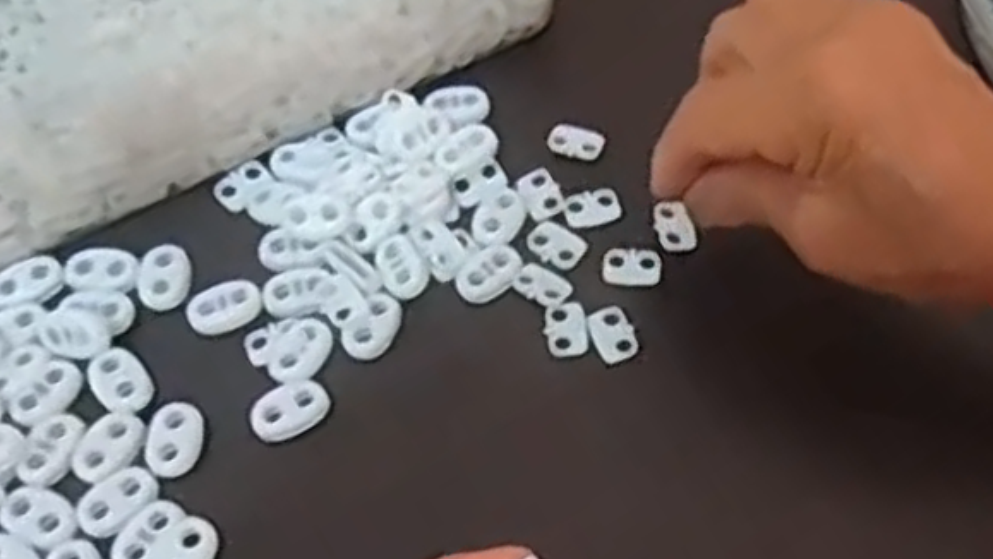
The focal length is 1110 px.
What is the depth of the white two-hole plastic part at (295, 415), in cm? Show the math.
Edges: (254, 433), (324, 388)
Physical size ≈ 2.5 cm
Apparent size = √((324 − 254)² + (433 − 388)²) = 83 px
Distance = focal length × physical size ÷ apparent size = 1110 × 2.5 ÷ 83 = 33.4 cm
